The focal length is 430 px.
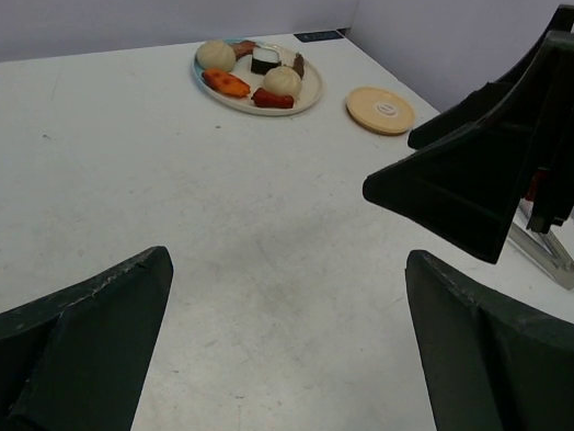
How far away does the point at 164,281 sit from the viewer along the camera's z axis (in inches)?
5.88

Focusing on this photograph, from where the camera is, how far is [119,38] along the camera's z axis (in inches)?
25.92

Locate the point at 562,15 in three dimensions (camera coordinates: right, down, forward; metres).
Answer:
(0.151, -0.109, 0.226)

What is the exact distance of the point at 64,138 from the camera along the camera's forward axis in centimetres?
51.2

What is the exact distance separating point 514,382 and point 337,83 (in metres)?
0.709

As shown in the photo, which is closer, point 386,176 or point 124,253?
point 386,176

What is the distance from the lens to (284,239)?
480 mm

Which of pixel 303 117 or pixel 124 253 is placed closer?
pixel 124 253

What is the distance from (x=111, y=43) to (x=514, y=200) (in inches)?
25.54

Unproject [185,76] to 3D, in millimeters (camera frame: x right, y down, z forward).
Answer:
(-152, -210, 651)

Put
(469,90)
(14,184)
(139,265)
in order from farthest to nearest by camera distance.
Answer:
(469,90) → (14,184) → (139,265)

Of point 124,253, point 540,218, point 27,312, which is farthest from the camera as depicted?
point 124,253

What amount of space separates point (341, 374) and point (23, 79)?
540 mm

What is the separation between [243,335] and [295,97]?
15.01 inches

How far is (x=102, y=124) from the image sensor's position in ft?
1.781

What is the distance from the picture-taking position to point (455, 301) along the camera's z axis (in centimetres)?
10.0

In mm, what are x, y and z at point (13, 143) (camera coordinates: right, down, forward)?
(-309, -82, 492)

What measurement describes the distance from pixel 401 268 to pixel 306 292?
0.122 m

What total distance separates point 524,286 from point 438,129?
0.320 meters

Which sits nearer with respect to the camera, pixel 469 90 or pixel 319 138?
pixel 319 138

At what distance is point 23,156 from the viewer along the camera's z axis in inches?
19.00

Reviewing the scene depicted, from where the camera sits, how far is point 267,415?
1.159ft

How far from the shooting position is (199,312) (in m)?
0.402
